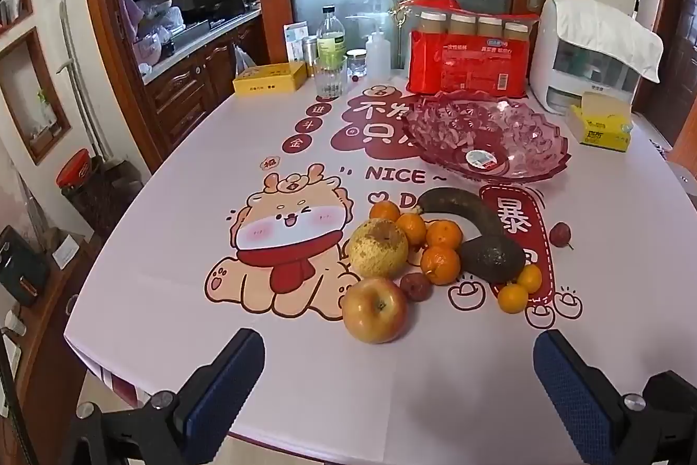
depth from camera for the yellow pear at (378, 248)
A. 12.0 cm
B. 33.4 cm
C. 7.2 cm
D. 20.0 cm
B.
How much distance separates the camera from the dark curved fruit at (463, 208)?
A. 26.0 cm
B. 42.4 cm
B.
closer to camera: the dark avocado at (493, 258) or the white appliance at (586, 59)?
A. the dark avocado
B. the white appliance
A.
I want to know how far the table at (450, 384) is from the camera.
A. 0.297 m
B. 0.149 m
A.
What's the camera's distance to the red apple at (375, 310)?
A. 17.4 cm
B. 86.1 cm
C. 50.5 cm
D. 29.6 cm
D.
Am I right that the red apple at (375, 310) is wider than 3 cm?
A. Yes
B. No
A.
